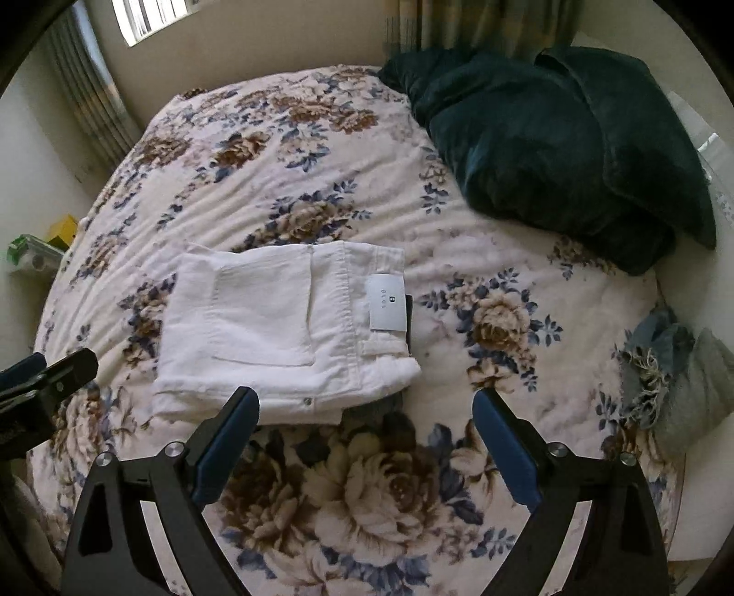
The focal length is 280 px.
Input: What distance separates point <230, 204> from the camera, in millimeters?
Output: Roughly 490mm
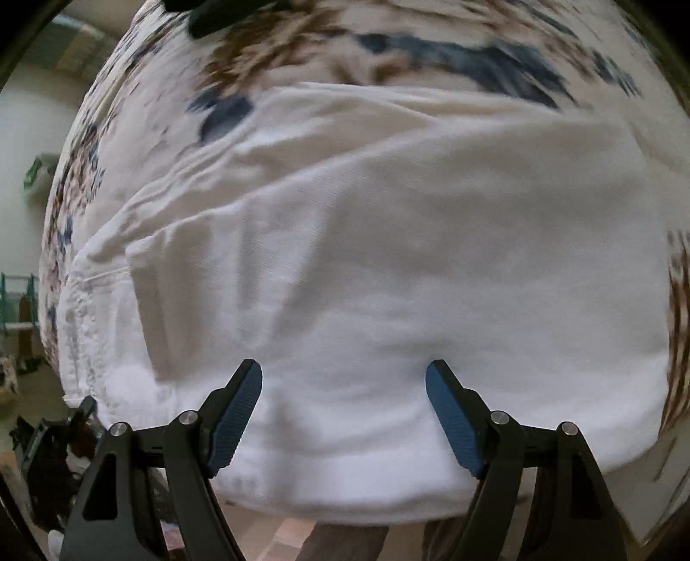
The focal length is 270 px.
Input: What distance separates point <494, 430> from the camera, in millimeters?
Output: Roughly 62mm
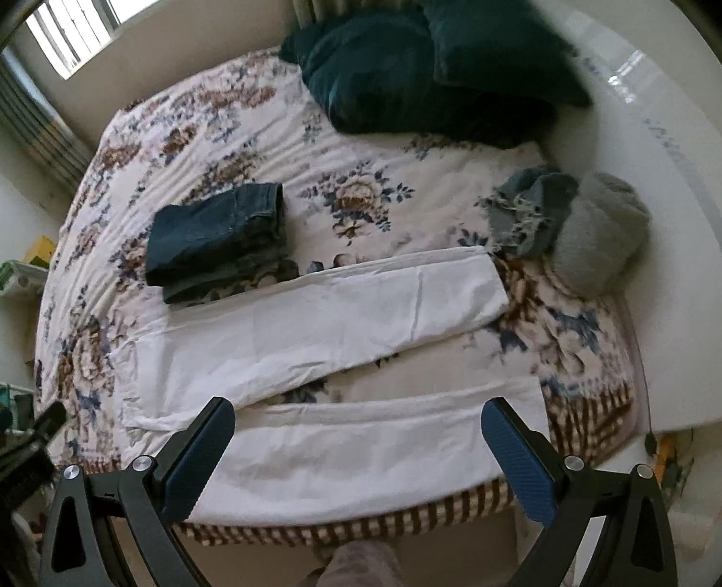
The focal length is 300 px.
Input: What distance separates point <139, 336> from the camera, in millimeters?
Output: Roughly 408mm
